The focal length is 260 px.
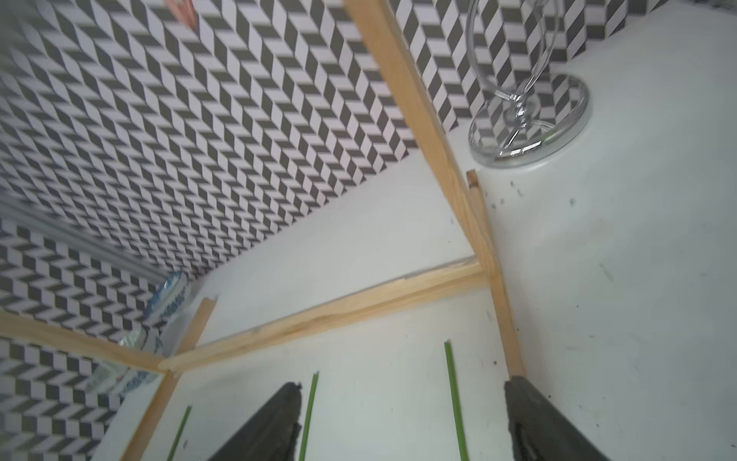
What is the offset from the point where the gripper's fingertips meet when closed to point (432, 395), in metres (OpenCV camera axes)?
(0.036, 0.076, 0.132)

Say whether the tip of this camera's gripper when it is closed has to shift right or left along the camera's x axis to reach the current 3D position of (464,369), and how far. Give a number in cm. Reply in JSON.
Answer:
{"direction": "right", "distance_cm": 6.3}

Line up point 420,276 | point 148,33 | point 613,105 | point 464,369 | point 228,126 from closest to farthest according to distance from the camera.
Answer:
point 464,369 < point 420,276 < point 613,105 < point 148,33 < point 228,126

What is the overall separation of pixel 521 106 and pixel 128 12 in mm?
525

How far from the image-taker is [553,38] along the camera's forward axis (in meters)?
0.325

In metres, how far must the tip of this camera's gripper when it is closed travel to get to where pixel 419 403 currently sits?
0.159

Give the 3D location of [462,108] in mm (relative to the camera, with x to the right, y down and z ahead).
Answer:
(126, -201, 422)

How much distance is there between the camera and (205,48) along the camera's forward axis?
0.369 meters

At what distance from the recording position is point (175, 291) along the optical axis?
0.599 m

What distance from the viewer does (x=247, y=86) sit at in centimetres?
40.3

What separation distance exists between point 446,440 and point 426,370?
5.1cm

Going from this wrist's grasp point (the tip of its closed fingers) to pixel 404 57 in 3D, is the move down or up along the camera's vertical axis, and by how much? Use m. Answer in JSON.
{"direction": "up", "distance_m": 0.125}

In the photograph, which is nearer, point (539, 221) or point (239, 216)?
point (539, 221)

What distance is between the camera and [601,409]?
16.4 centimetres

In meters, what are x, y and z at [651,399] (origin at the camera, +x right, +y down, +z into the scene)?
(0.161, 0.090, 0.155)

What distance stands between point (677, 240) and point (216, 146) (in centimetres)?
61.7

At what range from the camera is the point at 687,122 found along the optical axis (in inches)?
9.10

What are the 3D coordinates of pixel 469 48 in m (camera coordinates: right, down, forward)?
(0.105, -0.225, 0.324)

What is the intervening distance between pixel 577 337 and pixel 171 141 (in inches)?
25.03

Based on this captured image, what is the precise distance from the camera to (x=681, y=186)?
0.209 meters

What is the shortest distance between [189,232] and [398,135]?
0.538m

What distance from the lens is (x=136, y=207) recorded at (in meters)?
0.556

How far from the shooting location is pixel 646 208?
21.3 centimetres

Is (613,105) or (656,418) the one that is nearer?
(656,418)

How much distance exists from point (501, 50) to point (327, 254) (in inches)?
15.03

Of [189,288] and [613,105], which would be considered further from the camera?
[189,288]

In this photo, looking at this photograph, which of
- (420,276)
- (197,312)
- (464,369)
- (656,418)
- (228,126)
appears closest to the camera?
(656,418)
